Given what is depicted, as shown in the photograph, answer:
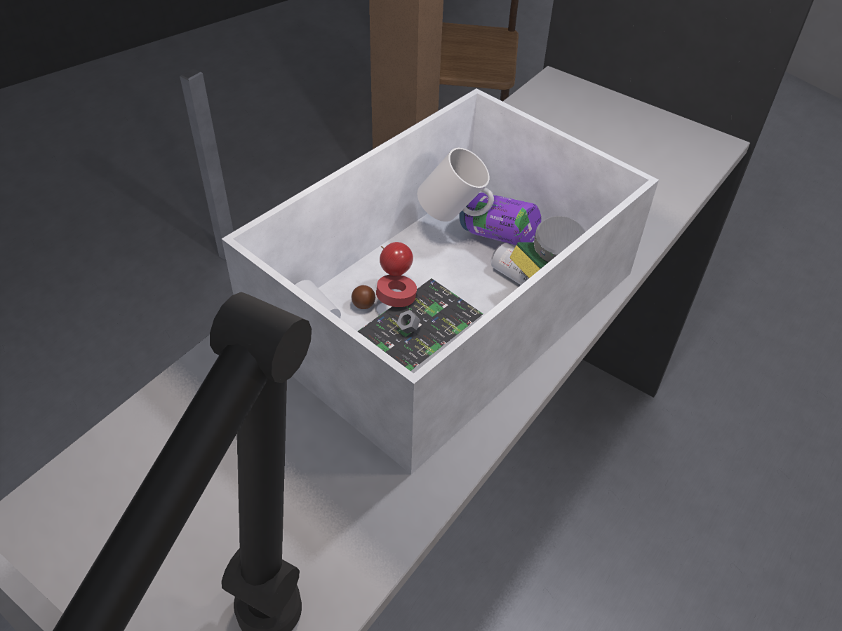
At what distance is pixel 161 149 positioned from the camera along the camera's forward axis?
10.827 feet

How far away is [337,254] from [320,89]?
241.6 cm

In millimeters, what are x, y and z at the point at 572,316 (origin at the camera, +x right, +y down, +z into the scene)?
(262, 2, 1370)

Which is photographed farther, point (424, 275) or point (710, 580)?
point (710, 580)

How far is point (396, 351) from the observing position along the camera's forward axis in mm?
1313

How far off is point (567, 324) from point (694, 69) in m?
0.782

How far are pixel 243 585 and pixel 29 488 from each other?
1.379ft

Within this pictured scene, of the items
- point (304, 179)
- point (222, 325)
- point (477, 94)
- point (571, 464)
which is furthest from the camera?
point (304, 179)

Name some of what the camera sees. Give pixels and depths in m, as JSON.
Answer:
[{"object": "can", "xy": [556, 236], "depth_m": 1.335}]

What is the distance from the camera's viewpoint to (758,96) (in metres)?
1.723

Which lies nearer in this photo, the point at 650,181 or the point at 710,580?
the point at 650,181

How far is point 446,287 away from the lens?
1.453 meters

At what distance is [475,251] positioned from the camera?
1522 mm

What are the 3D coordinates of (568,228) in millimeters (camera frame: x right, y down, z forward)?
(250, -148, 1345)

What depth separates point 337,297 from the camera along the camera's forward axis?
4.687ft

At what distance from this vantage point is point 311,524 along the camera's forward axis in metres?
1.128

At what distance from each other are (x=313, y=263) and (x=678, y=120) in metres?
0.982

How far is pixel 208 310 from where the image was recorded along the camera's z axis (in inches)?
105.86
